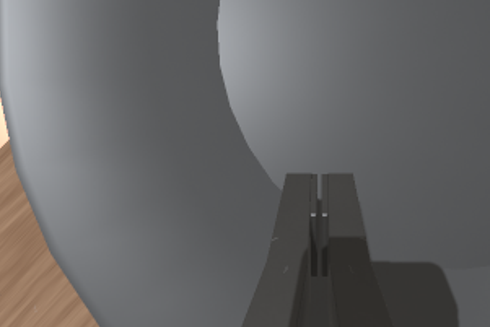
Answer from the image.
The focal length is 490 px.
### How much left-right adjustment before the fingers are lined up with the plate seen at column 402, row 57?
right: 0.026 metres

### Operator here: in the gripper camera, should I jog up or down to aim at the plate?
up

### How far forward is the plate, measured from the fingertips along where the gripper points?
0.050 metres

